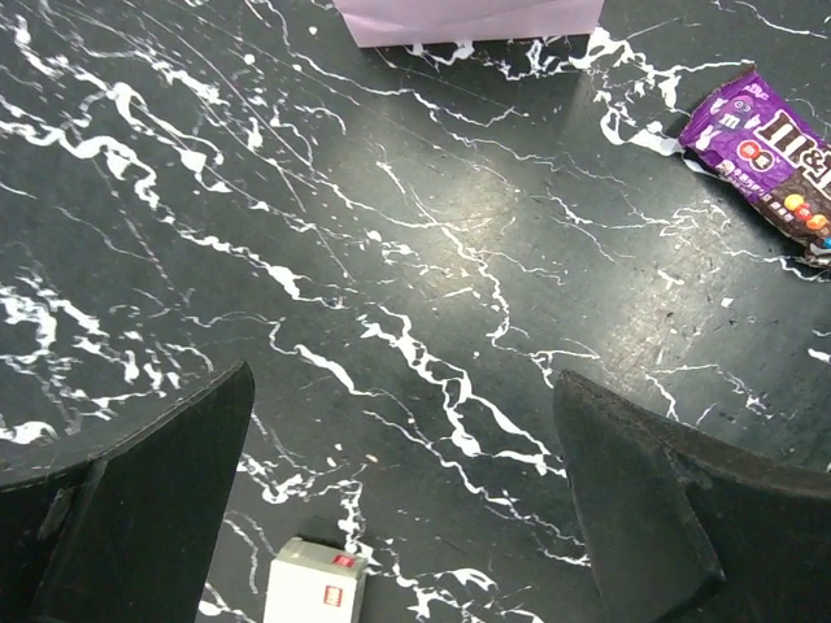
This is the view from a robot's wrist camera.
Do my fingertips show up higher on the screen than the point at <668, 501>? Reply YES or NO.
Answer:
YES
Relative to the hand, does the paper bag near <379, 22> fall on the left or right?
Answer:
left
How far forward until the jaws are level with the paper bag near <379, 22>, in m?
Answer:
0.245 m
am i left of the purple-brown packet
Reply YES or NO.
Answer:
YES
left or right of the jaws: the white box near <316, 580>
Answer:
left
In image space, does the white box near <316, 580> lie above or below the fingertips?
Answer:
below
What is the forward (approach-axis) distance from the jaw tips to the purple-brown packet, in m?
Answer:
0.176 m
